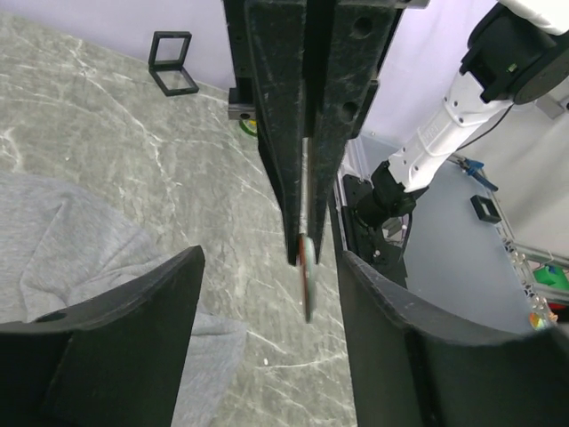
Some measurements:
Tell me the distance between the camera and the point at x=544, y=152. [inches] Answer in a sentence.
The range from the camera to the point at x=544, y=152 is 43.2 inches.
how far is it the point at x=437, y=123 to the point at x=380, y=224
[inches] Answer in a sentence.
The actual distance between the point at x=437, y=123 and the point at x=380, y=224 is close to 9.3 inches.
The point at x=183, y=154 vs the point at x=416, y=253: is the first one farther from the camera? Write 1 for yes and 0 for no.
0
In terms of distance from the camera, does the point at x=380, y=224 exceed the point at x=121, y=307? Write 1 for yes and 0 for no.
1
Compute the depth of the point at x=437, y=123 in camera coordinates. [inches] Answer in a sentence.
The distance between the lens and the point at x=437, y=123 is 18.6 inches.
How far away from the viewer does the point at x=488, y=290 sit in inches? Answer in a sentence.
The distance between the lens and the point at x=488, y=290 is 29.7 inches.
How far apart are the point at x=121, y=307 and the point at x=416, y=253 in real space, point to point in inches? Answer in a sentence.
The vector from the point at x=121, y=307 to the point at x=416, y=253 has a length of 27.5 inches.
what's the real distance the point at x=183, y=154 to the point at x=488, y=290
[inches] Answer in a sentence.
Between the point at x=183, y=154 and the point at x=488, y=290, the distance is 27.3 inches.
